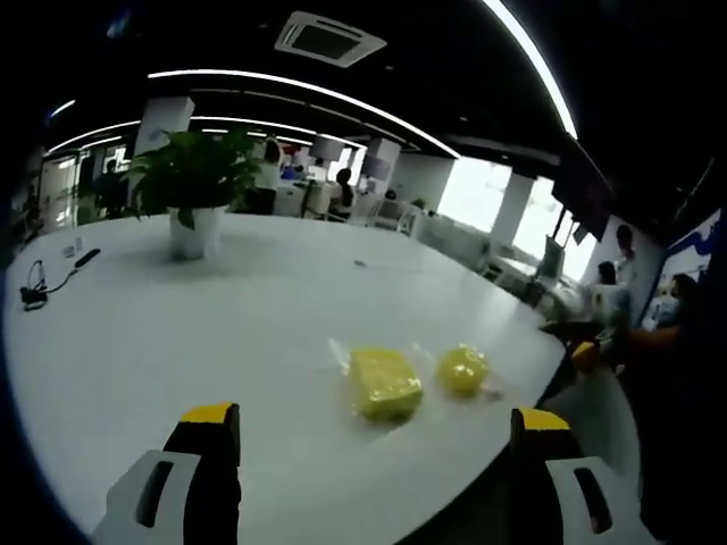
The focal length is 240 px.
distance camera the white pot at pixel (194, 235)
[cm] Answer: I'd estimate 41.9 cm.
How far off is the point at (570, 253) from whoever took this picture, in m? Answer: The camera is 3.250 m from the point at (570, 253).
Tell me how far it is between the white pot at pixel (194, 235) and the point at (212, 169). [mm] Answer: About 155 mm apart.
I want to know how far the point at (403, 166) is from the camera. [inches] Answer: Depth: 240.3 in.
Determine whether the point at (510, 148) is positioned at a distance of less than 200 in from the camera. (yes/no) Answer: yes
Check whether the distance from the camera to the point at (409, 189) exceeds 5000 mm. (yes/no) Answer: yes
